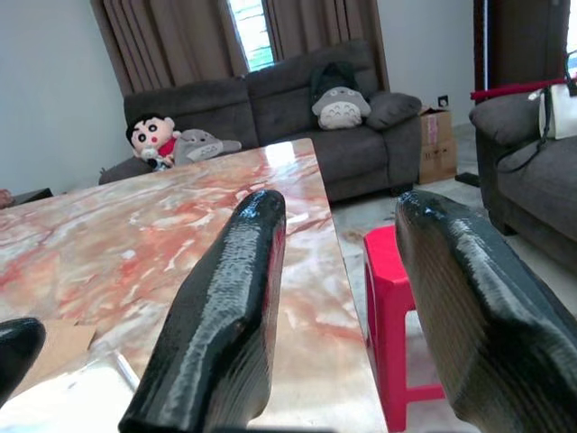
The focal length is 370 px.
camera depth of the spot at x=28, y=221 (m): 0.81
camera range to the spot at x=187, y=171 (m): 0.88
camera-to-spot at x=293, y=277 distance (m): 0.37
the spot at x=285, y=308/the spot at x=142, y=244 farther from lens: spot at x=142, y=244
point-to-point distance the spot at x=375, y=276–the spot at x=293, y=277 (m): 0.50
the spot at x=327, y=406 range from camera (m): 0.23
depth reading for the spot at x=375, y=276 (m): 0.82
